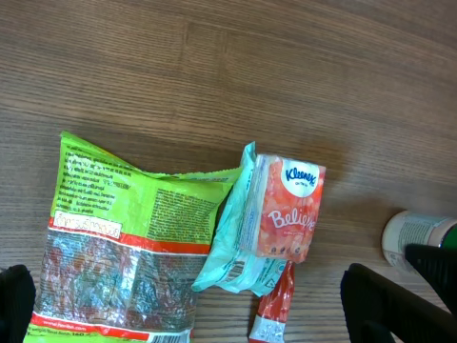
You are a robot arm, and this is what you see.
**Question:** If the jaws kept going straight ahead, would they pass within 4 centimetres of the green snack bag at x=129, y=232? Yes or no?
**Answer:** no

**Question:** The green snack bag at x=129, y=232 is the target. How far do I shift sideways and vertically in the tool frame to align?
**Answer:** You'd move 4.4 centimetres left and 7.0 centimetres down.

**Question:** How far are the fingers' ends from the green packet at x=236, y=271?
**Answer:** Estimated at 16.2 centimetres.

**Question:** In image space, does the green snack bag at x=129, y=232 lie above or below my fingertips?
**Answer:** The green snack bag at x=129, y=232 appears above the fingertips in the image.

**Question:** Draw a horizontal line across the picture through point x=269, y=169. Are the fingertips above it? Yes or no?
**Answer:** No.

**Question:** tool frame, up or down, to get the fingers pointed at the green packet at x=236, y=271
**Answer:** Go down.

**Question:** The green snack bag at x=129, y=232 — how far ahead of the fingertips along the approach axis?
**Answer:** Approx. 11.7 centimetres.

